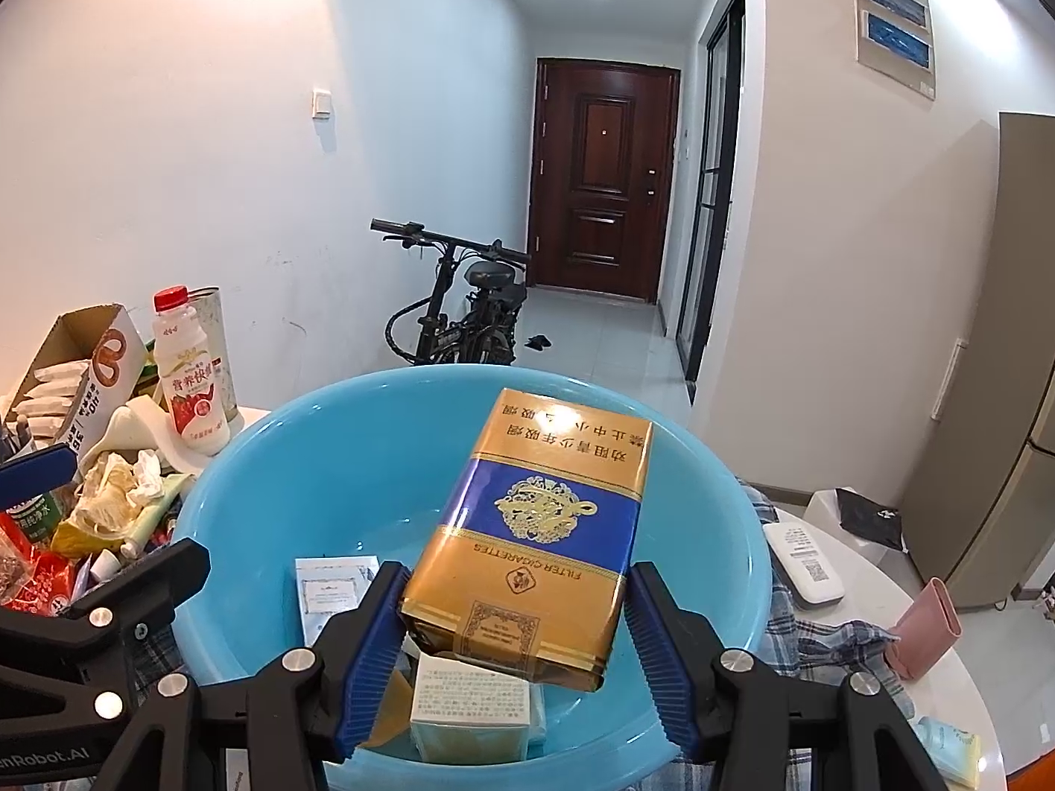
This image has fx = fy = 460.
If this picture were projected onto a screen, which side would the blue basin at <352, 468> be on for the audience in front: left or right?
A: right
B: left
B
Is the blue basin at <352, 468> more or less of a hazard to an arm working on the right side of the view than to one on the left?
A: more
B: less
B
